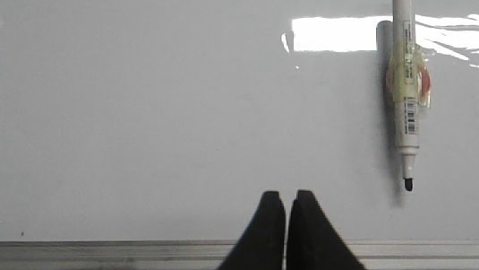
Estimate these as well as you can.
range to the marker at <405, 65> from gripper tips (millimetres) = 200
